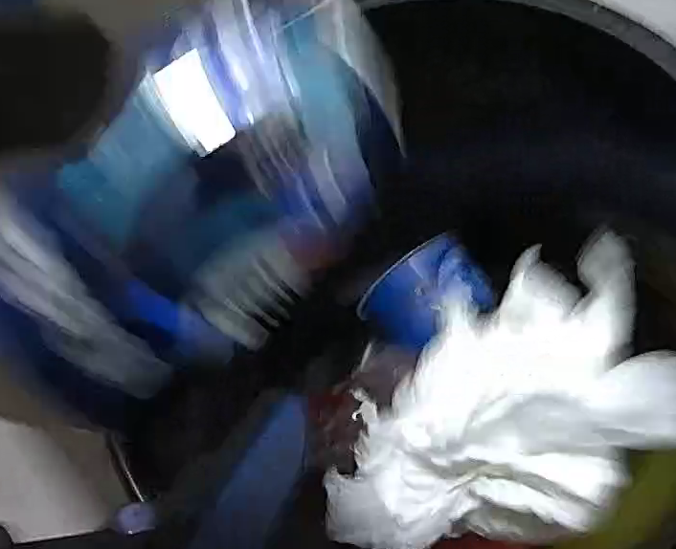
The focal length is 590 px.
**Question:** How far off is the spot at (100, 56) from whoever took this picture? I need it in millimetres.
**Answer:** approx. 77 millimetres

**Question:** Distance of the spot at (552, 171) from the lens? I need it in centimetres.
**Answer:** approx. 27.5 centimetres

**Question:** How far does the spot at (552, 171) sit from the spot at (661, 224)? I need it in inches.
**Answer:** approx. 2.7 inches

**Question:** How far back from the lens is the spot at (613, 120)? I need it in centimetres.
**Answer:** approx. 21.8 centimetres

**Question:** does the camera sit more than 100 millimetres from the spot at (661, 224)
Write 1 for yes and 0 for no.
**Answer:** 1

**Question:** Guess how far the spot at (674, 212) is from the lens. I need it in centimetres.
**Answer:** approx. 20.8 centimetres

